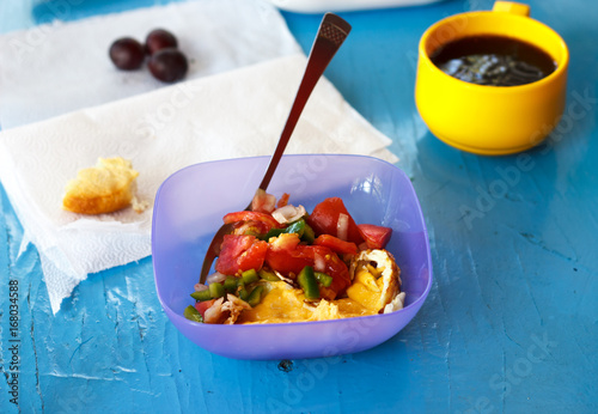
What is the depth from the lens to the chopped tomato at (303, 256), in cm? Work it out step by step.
Edges: (269, 242), (349, 285)
Real span across the line of sight ≈ 5.3 cm
Span in the image = sqrt((349 - 269)^2 + (285 - 242)^2) = 91 px
Focal length ≈ 1290 px
Distance = focal length * real span / span in the image = 1290 * 5.3 / 91 = 75.1 cm
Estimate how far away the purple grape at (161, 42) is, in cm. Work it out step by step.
Edges: (145, 46), (176, 38)
Real span across the line of sight ≈ 2.4 cm
Span in the image = sqrt((176 - 145)^2 + (46 - 38)^2) = 32 px
Distance = focal length * real span / span in the image = 1290 * 2.4 / 32 = 96.8 cm
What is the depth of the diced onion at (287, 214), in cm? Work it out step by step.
Edges: (274, 219), (305, 209)
Real span across the line of sight ≈ 2.0 cm
Span in the image = sqrt((305 - 274)^2 + (219 - 209)^2) = 33 px
Distance = focal length * real span / span in the image = 1290 * 2.0 / 33 = 78.2 cm
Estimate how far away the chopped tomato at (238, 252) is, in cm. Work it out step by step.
Edges: (219, 254), (266, 254)
Real span across the line of sight ≈ 2.7 cm
Span in the image = 266 - 219 = 47 px
Distance = focal length * real span / span in the image = 1290 * 2.7 / 47 = 74.1 cm
